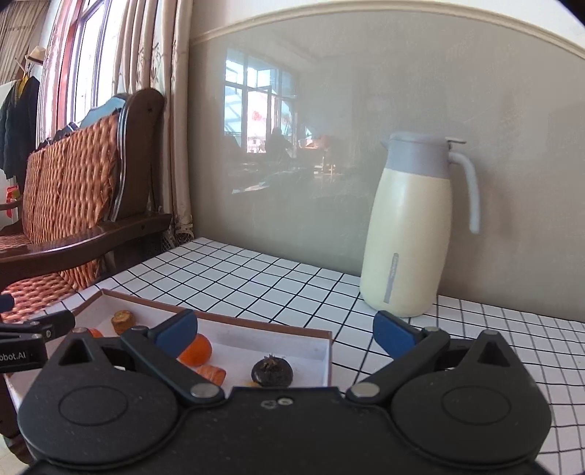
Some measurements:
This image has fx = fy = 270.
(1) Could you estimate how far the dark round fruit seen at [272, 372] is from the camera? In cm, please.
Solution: 26.3
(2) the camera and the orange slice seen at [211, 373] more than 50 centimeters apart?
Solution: no
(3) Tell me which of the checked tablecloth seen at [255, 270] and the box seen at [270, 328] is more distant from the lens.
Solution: checked tablecloth
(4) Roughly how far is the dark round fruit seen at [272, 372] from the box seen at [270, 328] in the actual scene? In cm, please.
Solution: 5.9
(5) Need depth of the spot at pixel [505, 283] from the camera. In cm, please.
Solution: 41.1
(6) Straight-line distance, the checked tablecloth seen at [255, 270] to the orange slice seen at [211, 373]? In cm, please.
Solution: 29.2
